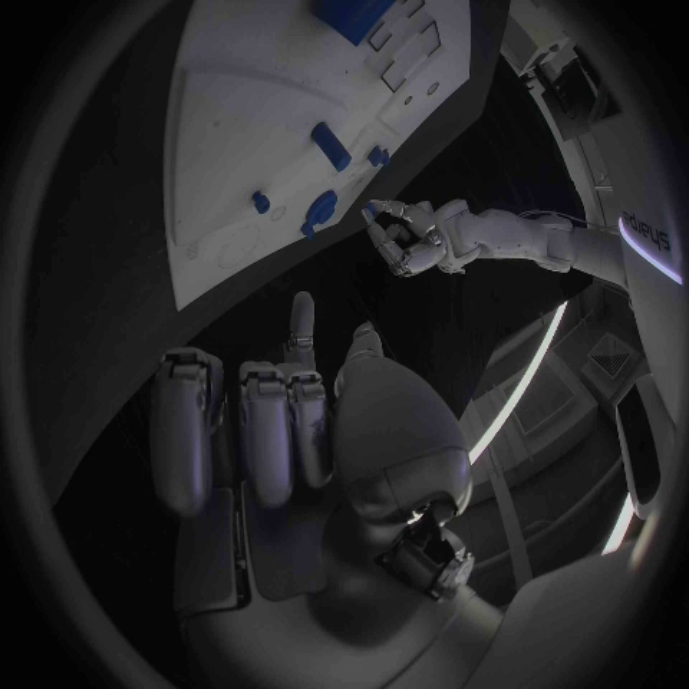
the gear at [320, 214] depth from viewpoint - 0.283 m
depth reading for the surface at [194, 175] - 0.079 m
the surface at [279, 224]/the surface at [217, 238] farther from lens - the surface at [279, 224]
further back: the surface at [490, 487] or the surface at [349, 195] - the surface at [490, 487]
